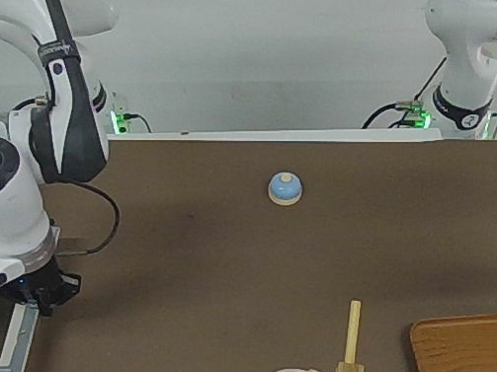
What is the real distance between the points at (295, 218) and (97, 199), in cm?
37.6
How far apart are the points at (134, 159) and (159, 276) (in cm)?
29.4
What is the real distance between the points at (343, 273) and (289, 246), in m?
0.110
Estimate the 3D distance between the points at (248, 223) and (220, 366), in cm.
29.0
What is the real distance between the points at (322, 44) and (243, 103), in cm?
31.9
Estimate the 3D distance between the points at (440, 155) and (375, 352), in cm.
47.6
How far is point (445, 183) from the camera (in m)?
1.184
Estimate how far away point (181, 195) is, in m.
1.154
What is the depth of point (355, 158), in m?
1.222
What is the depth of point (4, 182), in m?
0.667
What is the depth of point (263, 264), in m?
1.068
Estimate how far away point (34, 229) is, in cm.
74.4
